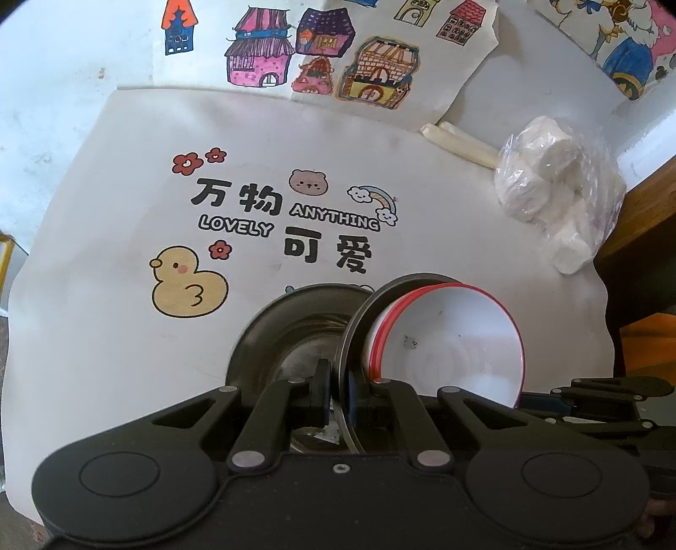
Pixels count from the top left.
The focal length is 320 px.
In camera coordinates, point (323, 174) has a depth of 310 millimetres.
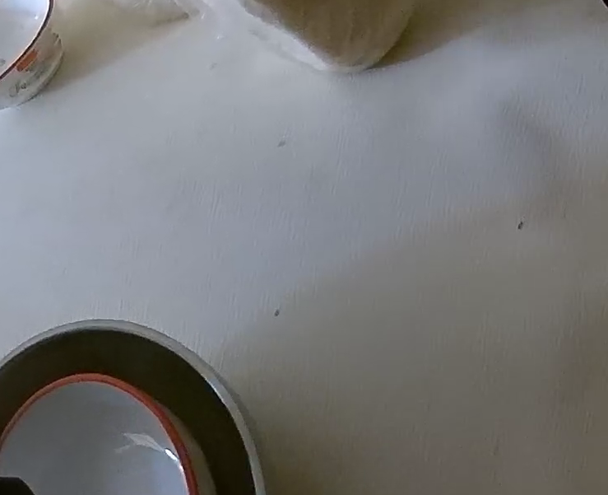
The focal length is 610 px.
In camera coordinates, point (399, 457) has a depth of 189 millimetres.
